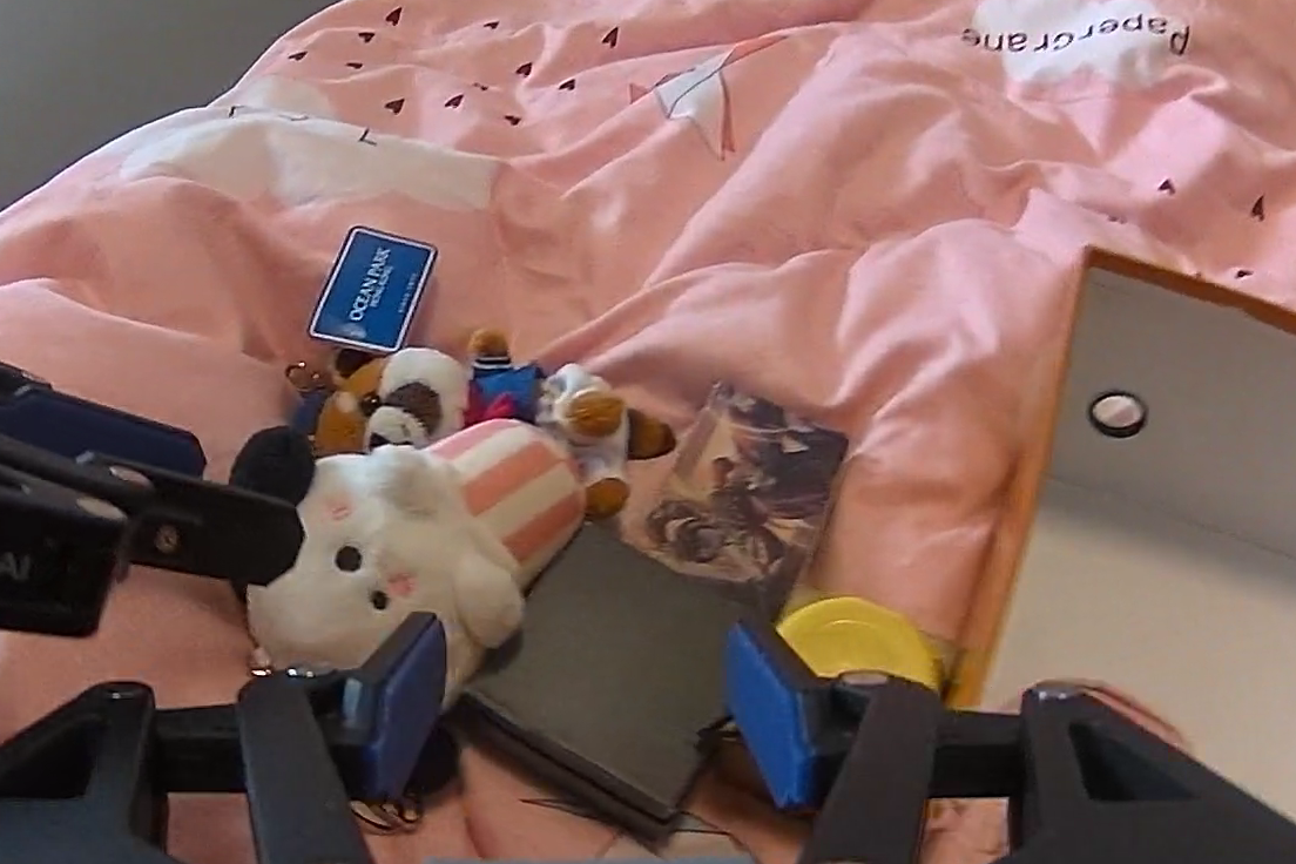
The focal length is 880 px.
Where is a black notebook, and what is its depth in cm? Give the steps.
Pixel: (616, 655)
Edges: (555, 790), (664, 564)
Apparent span = sqrt((664 - 555)**2 + (790 - 564)**2) = 251 px
Physical span ~ 7.9 cm
Distance = focal length * physical span / apparent span = 880 * 7.9 / 251 = 27.7 cm
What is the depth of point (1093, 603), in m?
0.290
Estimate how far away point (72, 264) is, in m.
0.297
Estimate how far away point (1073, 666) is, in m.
0.276
